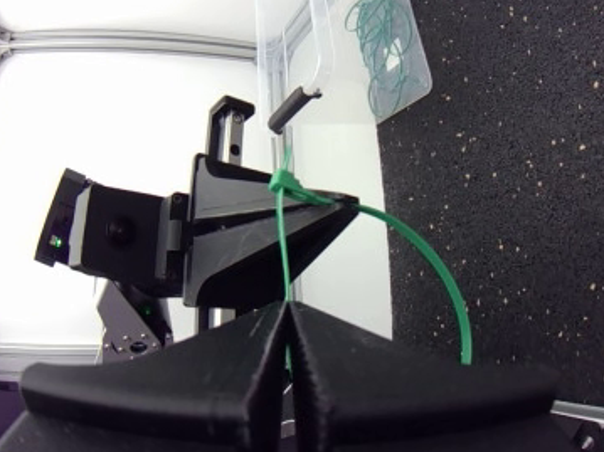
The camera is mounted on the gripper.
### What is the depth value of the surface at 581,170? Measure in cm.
27.3 cm

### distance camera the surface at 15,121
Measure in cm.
66.4 cm

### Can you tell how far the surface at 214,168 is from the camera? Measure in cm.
17.5 cm

